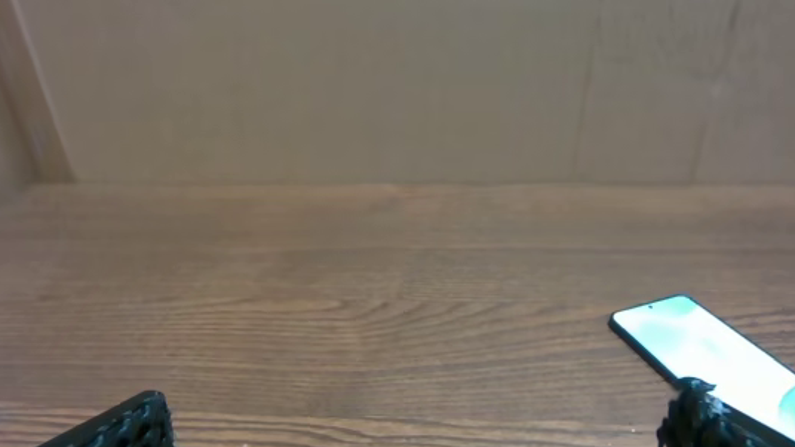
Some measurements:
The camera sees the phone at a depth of 34.2 cm.
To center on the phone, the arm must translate right.
